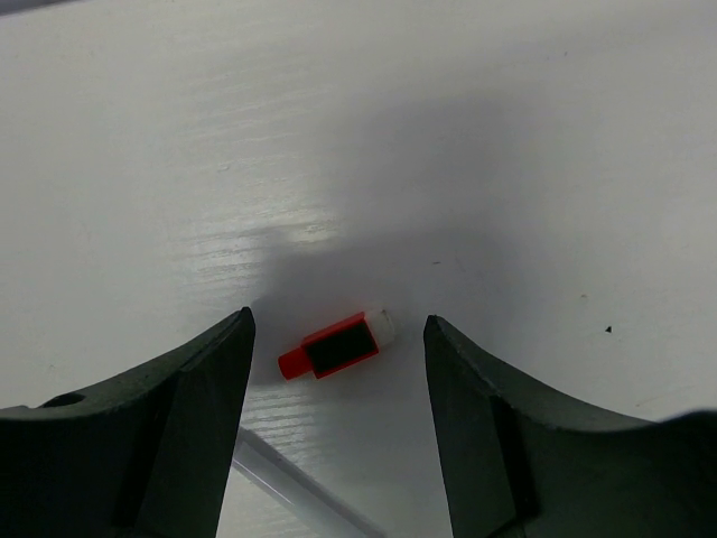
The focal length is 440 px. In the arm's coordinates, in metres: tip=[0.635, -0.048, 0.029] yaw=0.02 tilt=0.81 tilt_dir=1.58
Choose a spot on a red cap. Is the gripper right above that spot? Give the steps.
Red cap: pixel (295, 363)
Where the gripper would land: (339, 323)
Error right in the picture: about -0.015 m
Error up in the picture: about -0.014 m
Picture right, in the arm's axes = (cos(yaw), sin(yaw)) = (cos(0.02), sin(0.02)) = (1.000, 0.020)
Picture up, in the arm's axes = (-sin(yaw), cos(yaw)) = (-0.020, 1.000)
Move = error right * picture right + error up * picture up = -0.015 * (1.000, 0.020) + (-0.014) * (-0.020, 1.000) = (-0.015, -0.014) m
New position = tip + move = (0.635, -0.048) + (-0.015, -0.014) = (0.620, -0.062) m
Distance to move = sqrt((-0.015)^2 + (-0.014)^2) = 0.021 m
Lined up (within 0.02 m)? 0.021 >= 0.02, so no
